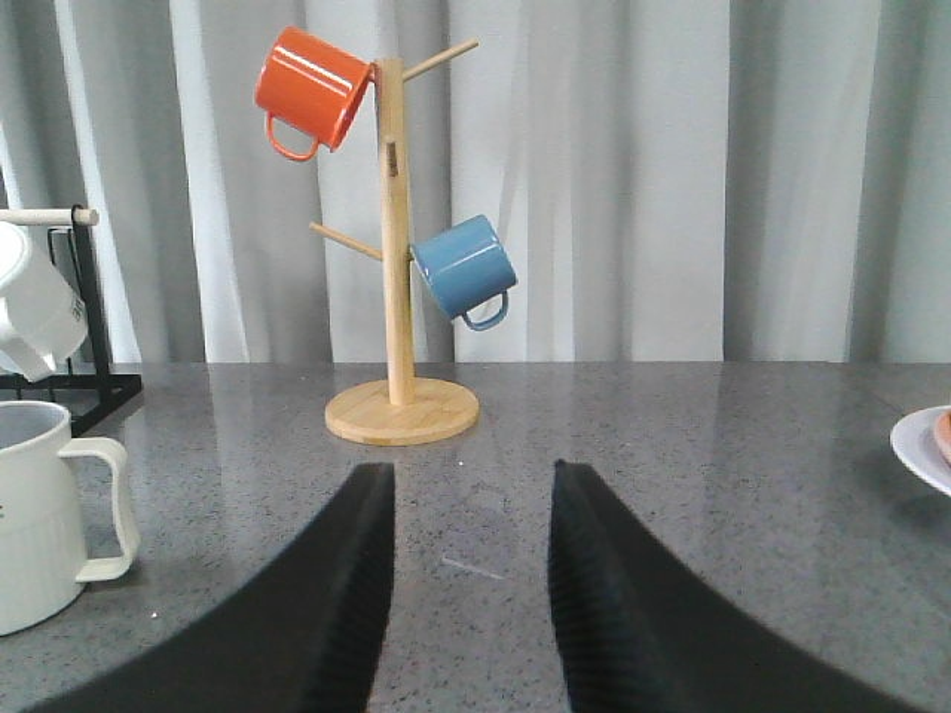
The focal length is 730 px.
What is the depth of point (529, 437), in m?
0.587
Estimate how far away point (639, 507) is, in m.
0.477
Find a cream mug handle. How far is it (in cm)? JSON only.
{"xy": [110, 452], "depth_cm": 37.3}
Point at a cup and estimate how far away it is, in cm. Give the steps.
Pixel: (464, 263)
Edge pixels: (433, 294), (507, 257)
Size in pixels = √((507 − 433)² + (294 − 257)²) = 83 px
Real size ≈ 6.7 cm
Depth = focal length × real size / size in pixels = 730 × 6.7 / 83 = 58.9 cm
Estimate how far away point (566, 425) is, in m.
0.609
